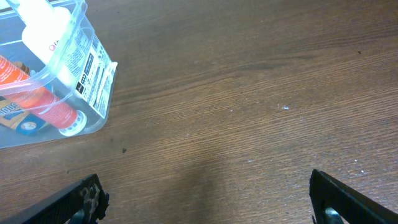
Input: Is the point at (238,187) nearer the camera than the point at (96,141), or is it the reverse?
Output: Closer: the point at (238,187)
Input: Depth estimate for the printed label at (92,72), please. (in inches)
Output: Maybe 8.8 in.
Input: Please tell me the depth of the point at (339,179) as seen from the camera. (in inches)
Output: About 6.8 in from the camera.
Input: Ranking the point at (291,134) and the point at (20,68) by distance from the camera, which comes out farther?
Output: The point at (20,68) sits farther back.
